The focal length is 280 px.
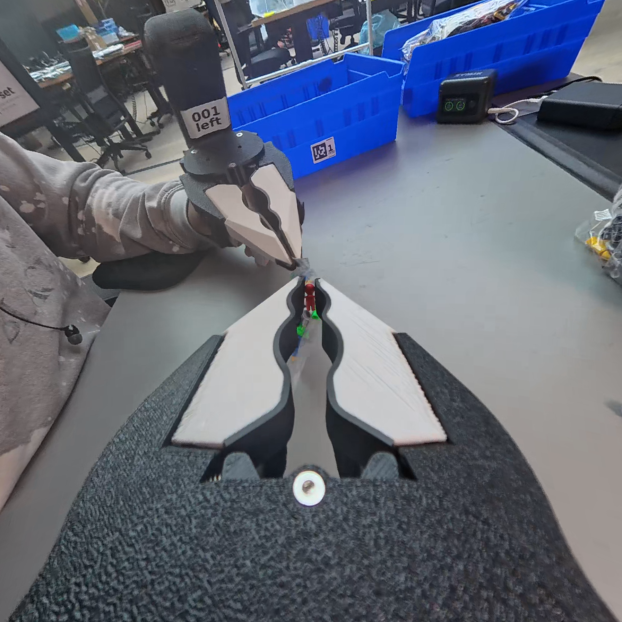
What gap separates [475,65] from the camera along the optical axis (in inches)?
17.94

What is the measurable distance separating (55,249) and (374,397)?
483 millimetres

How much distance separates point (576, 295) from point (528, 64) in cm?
48.4

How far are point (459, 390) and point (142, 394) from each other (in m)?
0.282

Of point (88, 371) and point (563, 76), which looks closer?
point (88, 371)

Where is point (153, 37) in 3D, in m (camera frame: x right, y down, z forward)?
(-0.099, -0.171, 0.175)

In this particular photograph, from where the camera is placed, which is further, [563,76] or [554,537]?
[563,76]

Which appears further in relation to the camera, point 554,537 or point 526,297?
point 526,297

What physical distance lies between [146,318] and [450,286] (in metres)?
0.337

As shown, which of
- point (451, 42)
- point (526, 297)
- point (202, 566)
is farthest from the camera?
point (451, 42)

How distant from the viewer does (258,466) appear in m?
0.081

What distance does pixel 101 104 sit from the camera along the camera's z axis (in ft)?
8.923

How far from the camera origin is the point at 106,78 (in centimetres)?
337.4

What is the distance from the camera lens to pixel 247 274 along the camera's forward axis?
0.343 meters

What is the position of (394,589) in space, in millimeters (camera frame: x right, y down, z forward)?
(12, 41, 41)

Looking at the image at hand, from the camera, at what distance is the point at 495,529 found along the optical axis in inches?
1.84

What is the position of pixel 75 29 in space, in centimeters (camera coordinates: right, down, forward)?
(-344.8, -410.5, 407.1)

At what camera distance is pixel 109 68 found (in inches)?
132.57

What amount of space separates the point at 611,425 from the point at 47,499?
402 mm

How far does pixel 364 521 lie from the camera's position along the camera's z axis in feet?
0.156

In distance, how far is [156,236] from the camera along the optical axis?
1.175 ft

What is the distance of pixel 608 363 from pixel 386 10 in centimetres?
286.8

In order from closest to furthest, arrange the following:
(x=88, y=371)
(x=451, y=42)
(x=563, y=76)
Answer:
(x=88, y=371), (x=451, y=42), (x=563, y=76)
